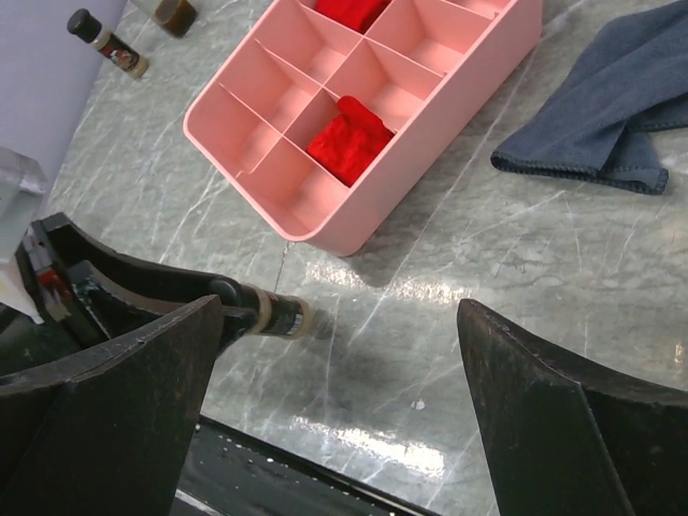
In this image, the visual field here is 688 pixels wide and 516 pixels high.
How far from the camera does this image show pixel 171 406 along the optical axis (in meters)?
0.111

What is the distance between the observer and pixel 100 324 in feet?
0.681

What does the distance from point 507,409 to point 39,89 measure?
88.9 centimetres

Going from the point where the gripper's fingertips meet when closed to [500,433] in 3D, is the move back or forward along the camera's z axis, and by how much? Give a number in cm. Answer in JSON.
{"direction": "back", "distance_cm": 4.4}

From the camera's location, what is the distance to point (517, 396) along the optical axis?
9.4 centimetres

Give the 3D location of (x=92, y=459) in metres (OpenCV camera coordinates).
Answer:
(-0.049, 0.038, 0.078)

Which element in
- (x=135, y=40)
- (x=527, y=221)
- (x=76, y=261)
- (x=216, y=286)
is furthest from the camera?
(x=135, y=40)

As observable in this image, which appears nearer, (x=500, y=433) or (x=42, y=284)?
(x=500, y=433)

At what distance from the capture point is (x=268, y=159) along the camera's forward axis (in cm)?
40.4

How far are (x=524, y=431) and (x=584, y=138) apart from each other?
0.285m

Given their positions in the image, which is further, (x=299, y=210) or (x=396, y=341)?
(x=299, y=210)

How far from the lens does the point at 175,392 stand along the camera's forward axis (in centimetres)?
11.4

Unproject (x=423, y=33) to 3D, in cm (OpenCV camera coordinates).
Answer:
(7.3, -22.9, 43.2)

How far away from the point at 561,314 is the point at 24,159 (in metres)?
0.339

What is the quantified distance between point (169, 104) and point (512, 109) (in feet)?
1.577

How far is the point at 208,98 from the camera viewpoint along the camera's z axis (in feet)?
1.470

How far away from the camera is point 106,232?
1.942ft

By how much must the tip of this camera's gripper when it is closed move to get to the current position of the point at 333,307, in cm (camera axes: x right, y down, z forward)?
(-1.2, 3.1, 25.1)

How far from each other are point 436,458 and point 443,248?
0.556ft

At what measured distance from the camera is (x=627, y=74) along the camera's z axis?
1.050 ft

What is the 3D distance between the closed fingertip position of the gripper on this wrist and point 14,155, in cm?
15.8

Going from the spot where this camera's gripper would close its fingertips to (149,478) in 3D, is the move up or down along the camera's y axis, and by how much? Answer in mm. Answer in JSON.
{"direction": "down", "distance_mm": 35}

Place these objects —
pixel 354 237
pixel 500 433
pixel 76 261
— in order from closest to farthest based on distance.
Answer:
pixel 500 433 < pixel 76 261 < pixel 354 237

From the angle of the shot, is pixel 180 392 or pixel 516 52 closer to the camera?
pixel 180 392

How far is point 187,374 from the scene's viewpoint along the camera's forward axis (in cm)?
12.1

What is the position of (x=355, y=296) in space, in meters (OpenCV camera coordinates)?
(0.003, 0.037, 0.394)

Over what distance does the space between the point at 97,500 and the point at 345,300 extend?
31.9 cm
